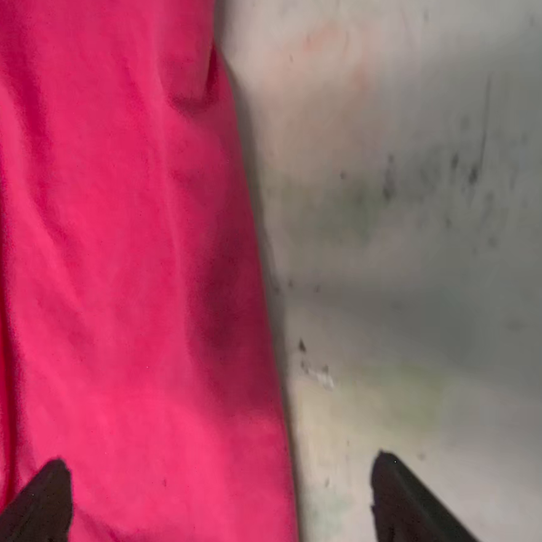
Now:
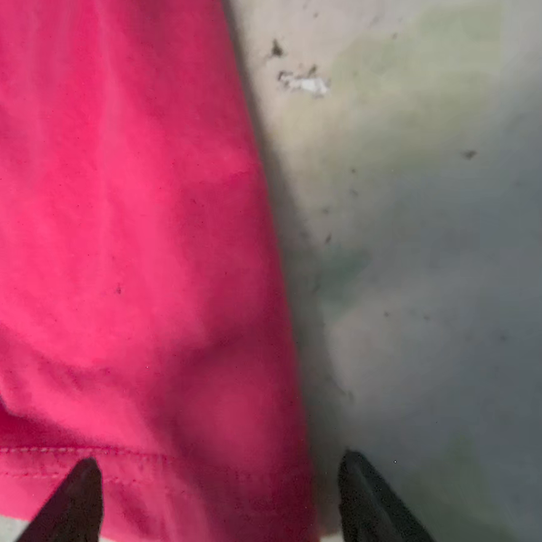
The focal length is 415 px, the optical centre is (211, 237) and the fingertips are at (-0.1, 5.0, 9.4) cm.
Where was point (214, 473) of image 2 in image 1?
out of view
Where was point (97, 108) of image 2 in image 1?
[162, 344]
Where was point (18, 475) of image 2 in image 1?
out of view
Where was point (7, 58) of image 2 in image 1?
[86, 279]
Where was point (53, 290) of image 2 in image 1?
[103, 465]
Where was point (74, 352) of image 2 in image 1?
[117, 518]
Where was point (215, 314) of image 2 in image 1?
[243, 524]
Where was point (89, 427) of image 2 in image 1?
out of view
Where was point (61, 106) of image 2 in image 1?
[132, 335]
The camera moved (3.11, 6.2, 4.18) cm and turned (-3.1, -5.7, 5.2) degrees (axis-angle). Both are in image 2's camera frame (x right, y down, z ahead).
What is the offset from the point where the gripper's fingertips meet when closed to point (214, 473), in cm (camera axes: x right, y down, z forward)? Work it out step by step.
Match in image 1: out of view, so can't triangulate
Depth by eye ≈ 10.0 cm
Right of the camera ≈ 0.0 cm
Down from the camera ≈ 5.3 cm
Offset = (right, down, depth) - fingertips = (0.0, 5.3, 10.0) - (-0.1, 5.0, 9.4) = (0.1, 0.3, 0.6) cm
If I closed now, would that point be between the fingertips? yes
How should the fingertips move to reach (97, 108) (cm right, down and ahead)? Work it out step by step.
Match in image 1: (162, 344)
Lens distortion: small, but non-square pixels can throw off triangulation
Depth by eye ≈ 10.9 cm
Right of the camera ≈ -3.0 cm
Down from the camera ≈ -3.2 cm
Offset = (right, down, depth) - fingertips = (-3.0, -3.2, 10.9) - (-0.1, 5.0, 9.4) = (-2.9, -8.2, 1.5) cm
If I closed now, would that point be between the fingertips? no
